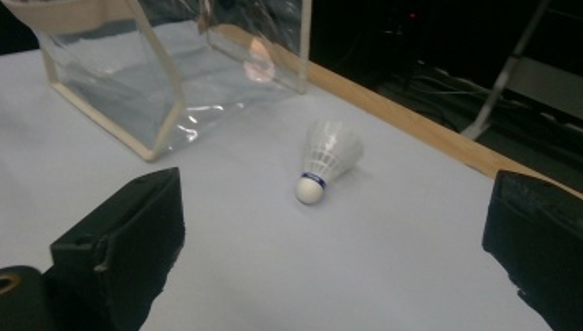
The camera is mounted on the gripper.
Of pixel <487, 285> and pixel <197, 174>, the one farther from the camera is pixel <197, 174>.
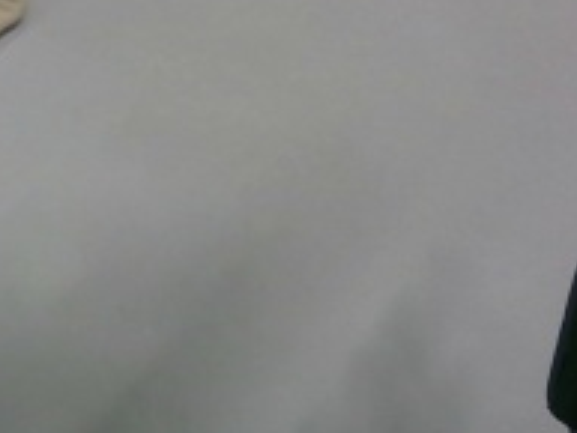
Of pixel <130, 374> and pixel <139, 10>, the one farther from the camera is pixel <139, 10>.
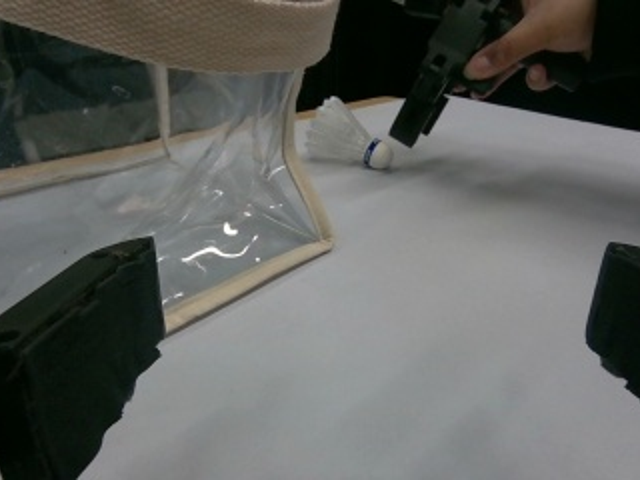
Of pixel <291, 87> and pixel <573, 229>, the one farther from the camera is pixel <573, 229>.
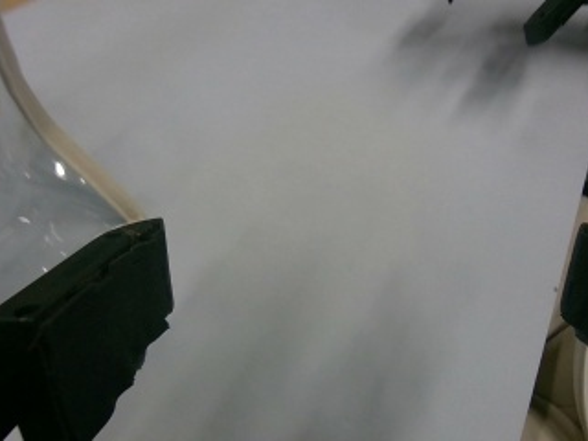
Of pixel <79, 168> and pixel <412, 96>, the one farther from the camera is pixel <412, 96>.
